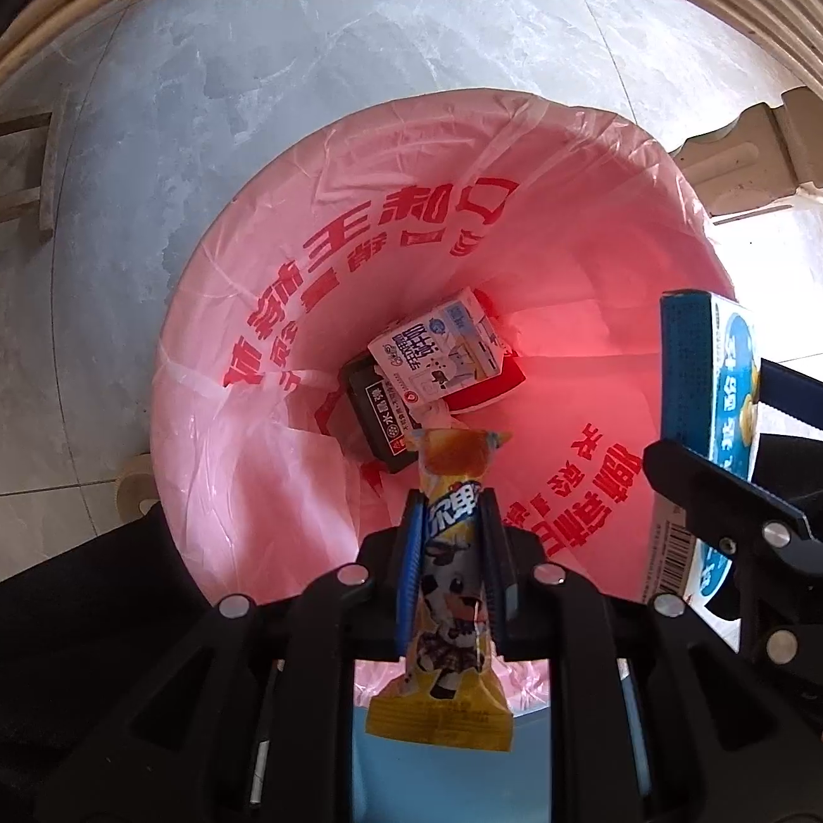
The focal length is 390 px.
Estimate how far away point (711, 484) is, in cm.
8.5
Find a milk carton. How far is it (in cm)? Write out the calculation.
Location: (435, 352)
Opposite edges: (388, 379), (492, 326)
Span in pixels = sqrt((492 - 388)^2 + (379 - 326)^2) = 117 px
True span: about 9.2 cm
Depth = focal length * true span / span in pixels = 390 * 9.2 / 117 = 30.7 cm
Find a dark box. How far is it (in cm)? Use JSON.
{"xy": [378, 417], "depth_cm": 34.4}
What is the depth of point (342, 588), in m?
0.073
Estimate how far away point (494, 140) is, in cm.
11.9
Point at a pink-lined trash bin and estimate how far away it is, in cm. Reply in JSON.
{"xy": [264, 393], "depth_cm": 16.0}
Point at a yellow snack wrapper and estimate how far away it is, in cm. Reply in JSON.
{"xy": [447, 570], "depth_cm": 10.1}
